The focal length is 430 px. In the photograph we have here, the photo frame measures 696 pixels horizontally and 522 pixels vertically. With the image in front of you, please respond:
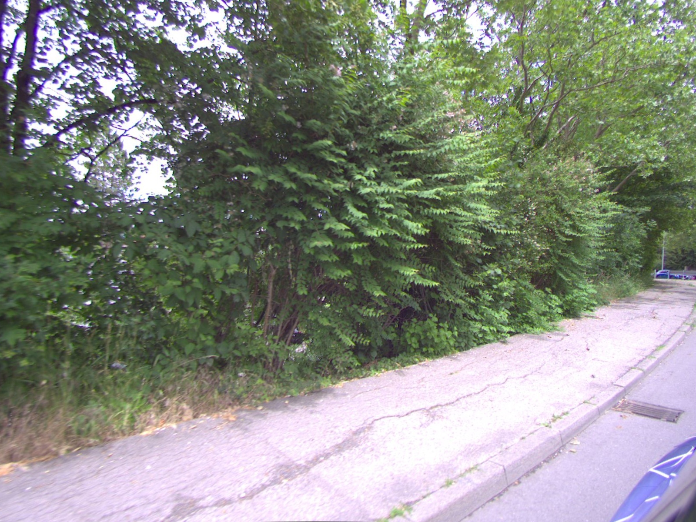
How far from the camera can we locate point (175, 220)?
367cm

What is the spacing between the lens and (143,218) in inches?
149

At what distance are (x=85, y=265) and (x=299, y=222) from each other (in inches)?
75.7

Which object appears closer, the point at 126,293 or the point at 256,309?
the point at 126,293

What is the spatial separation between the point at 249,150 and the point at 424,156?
210 centimetres

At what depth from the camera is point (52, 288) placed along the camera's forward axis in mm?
3273

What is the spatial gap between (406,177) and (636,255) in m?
18.8

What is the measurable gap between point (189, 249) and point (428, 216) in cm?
307

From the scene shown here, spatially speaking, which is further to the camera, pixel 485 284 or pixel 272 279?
pixel 485 284

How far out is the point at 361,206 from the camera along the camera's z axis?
15.5 ft

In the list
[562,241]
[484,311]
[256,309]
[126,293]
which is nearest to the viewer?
[126,293]

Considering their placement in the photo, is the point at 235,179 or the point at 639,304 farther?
the point at 639,304

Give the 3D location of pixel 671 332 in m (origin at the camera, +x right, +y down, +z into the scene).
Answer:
(6.03, 1.28, 8.58)

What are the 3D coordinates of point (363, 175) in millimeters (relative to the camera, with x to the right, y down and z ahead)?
(161, -873, 4622)

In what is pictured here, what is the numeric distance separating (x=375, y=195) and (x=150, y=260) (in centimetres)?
229

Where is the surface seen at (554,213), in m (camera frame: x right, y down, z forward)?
(4.07, -0.90, 8.87)

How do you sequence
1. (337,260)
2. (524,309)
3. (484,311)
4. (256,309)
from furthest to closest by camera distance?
(524,309) > (484,311) > (256,309) > (337,260)

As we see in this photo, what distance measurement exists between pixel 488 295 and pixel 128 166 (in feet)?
24.7

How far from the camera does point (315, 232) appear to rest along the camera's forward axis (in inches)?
170

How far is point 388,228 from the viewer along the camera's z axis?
16.6ft

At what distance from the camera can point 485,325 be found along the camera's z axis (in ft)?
23.5

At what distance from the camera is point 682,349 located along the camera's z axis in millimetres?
7413

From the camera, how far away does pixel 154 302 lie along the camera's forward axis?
402cm
